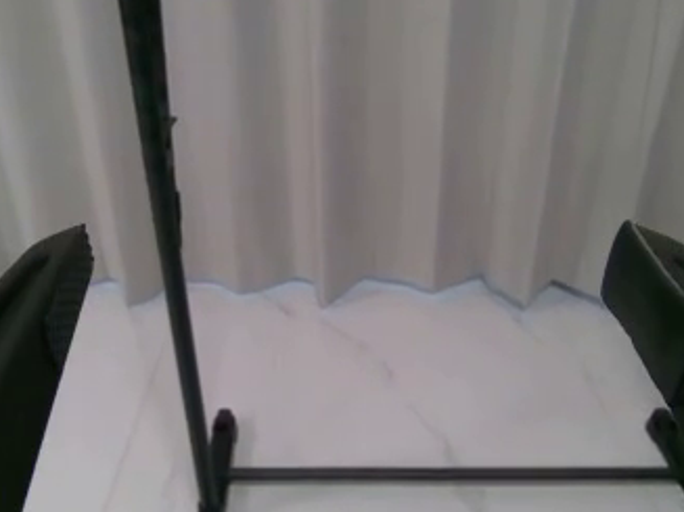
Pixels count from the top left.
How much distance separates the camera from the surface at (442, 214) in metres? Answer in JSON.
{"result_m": 1.4}
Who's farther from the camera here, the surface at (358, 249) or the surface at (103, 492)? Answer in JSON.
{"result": "surface at (358, 249)"}
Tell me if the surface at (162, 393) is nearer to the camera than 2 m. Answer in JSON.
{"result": true}
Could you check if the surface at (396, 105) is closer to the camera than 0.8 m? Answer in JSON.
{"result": false}
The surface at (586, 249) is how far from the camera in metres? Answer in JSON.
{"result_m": 1.4}
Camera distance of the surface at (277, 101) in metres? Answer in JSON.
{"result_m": 1.3}
